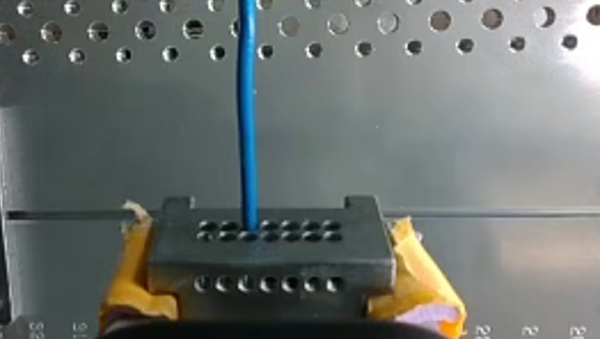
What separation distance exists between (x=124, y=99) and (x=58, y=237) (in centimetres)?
7.0

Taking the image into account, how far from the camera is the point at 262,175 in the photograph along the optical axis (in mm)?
295

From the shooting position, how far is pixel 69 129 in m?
0.292

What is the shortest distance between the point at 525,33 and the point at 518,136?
4.2 centimetres

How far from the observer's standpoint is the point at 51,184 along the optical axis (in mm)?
298

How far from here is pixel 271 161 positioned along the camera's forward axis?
0.293 meters

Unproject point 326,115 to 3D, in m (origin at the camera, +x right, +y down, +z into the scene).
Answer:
(0.011, -0.023, 0.288)

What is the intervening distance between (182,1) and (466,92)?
122 mm

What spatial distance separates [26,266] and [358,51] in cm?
17.6

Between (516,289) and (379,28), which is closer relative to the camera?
(379,28)

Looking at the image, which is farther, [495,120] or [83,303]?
[83,303]

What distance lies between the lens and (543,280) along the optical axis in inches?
11.88

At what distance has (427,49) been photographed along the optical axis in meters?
0.281

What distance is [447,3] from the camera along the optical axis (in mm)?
277

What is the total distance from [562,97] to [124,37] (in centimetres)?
18.0

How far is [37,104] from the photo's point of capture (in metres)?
0.290

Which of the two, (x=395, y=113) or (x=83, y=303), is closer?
(x=395, y=113)

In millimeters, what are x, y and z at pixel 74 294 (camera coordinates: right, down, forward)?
(-102, 57, 309)

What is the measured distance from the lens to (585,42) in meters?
0.279

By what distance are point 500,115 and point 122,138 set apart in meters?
0.158

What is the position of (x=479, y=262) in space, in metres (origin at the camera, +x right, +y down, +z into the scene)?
(0.076, 0.039, 0.301)
